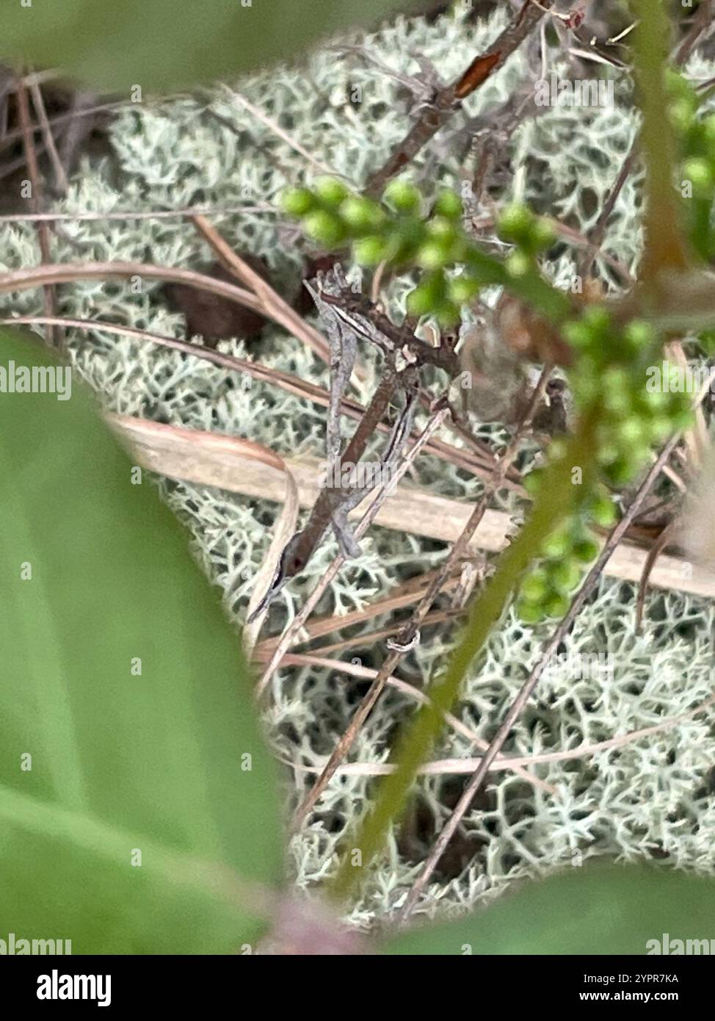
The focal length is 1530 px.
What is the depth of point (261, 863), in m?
0.18
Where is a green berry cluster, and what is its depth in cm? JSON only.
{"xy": [424, 241], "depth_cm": 20.4}
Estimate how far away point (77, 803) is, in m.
0.17
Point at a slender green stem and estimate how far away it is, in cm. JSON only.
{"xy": [463, 654], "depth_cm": 19.0}
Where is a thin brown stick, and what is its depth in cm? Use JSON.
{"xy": [529, 684], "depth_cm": 32.4}
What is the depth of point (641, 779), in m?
0.40
